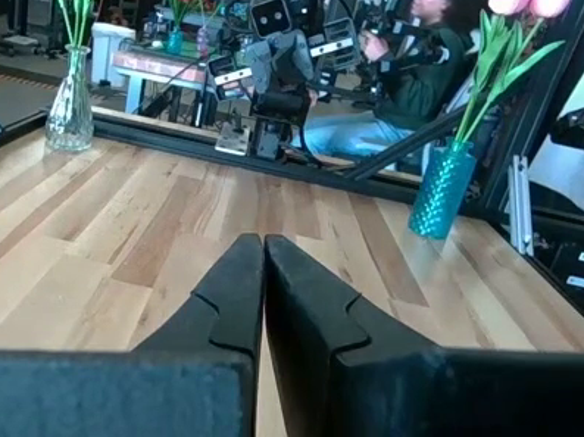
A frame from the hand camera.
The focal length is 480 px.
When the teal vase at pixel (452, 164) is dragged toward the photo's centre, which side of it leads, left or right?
left
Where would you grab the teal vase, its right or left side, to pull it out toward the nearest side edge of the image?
right
